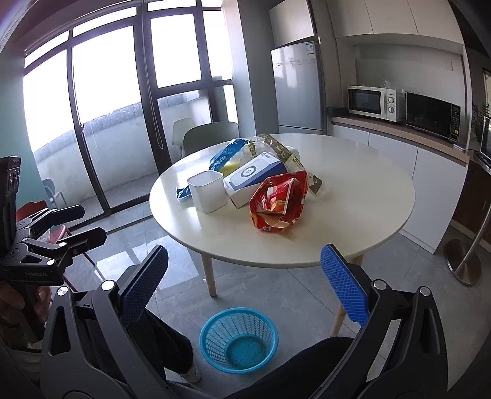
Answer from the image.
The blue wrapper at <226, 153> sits 0.439m from the camera.
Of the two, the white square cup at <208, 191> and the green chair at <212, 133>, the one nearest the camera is the white square cup.
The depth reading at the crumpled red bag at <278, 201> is 0.247m.
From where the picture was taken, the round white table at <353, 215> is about 0.277m away.
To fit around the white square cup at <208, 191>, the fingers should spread 0.062m.
